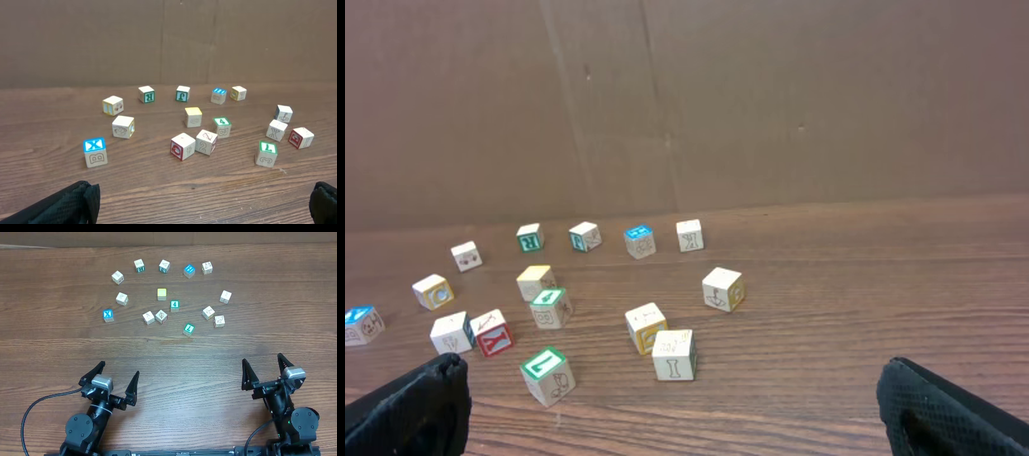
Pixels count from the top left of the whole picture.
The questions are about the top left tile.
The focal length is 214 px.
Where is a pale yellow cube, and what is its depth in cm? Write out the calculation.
Position in the image: (193, 116)
Endpoints: (193, 107), (194, 127)
Apparent size = sqrt((194 - 193)**2 + (127 - 107)**2) = 20 px
True size ~ 4.1 cm
Depth = focal length * true size / apparent size = 214 * 4.1 / 20 = 43.9 cm
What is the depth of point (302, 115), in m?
0.551
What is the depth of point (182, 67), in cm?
63.1
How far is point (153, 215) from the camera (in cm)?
26.5
